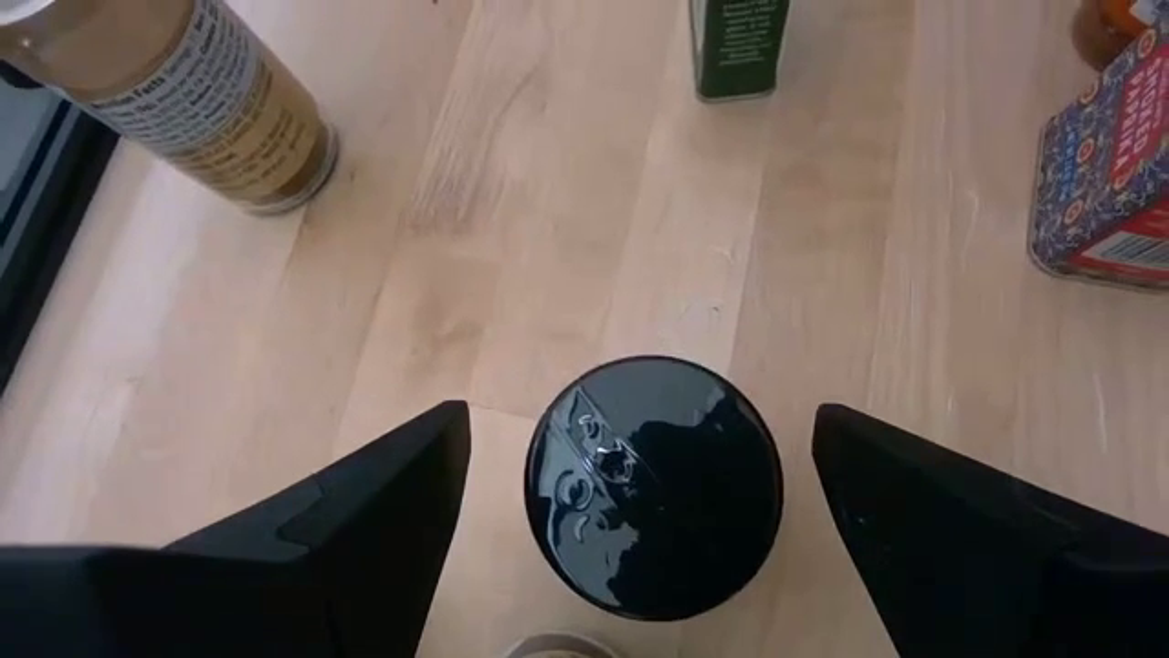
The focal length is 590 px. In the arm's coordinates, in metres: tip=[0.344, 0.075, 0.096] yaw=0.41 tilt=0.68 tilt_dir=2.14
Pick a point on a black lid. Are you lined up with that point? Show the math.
Black lid: pixel (654, 479)
Spot straight below the gripper: (643, 438)
Error right in the image: about 0.002 m
Error up in the image: about -0.008 m
Image right, in the arm's axes = (cos(yaw), sin(yaw)) = (cos(0.41), sin(0.41)) = (0.917, 0.399)
Image up, in the arm's axes = (-sin(yaw), cos(yaw)) = (-0.399, 0.917)
Move = error right * image right + error up * image up = 0.002 * (0.917, 0.399) + (-0.008) * (-0.399, 0.917) = (0.005, -0.007) m
Goal = tip + move = (0.344, 0.075) + (0.005, -0.007) = (0.349, 0.068) m
Length of the move = sqrt(0.005^2 + (-0.007)^2) = 0.009 m
Lined up (within 0.02 m)? 0.009 < 0.02, so yes
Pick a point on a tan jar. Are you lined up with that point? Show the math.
Tan jar: pixel (220, 92)
Spot straight below the gripper: (643, 438)
Error right in the image: about -0.138 m
Error up in the image: about 0.123 m
Image right, in the arm's axes = (cos(yaw), sin(yaw)) = (cos(0.41), sin(0.41)) = (0.917, 0.399)
Image up, in the arm's axes = (-sin(yaw), cos(yaw)) = (-0.399, 0.917)
Move = error right * image right + error up * image up = -0.138 * (0.917, 0.399) + 0.123 * (-0.399, 0.917) = (-0.176, 0.058) m
Goal = tip + move = (0.344, 0.075) + (-0.176, 0.058) = (0.168, 0.133) m
Length of the move = sqrt((-0.176)^2 + 0.058^2) = 0.185 m
Lined up (within 0.02 m)? 0.185 >= 0.02, so no
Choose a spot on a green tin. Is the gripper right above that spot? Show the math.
Green tin: pixel (740, 46)
Spot straight below the gripper: (643, 438)
Error right in the image: about 0.037 m
Error up in the image: about 0.148 m
Image right, in the arm's axes = (cos(yaw), sin(yaw)) = (cos(0.41), sin(0.41)) = (0.917, 0.399)
Image up, in the arm's axes = (-sin(yaw), cos(yaw)) = (-0.399, 0.917)
Move = error right * image right + error up * image up = 0.037 * (0.917, 0.399) + 0.148 * (-0.399, 0.917) = (-0.025, 0.150) m
Goal = tip + move = (0.344, 0.075) + (-0.025, 0.150) = (0.319, 0.225) m
Length of the move = sqrt((-0.025)^2 + 0.150^2) = 0.152 m
Lined up (within 0.02 m)? 0.152 >= 0.02, so no
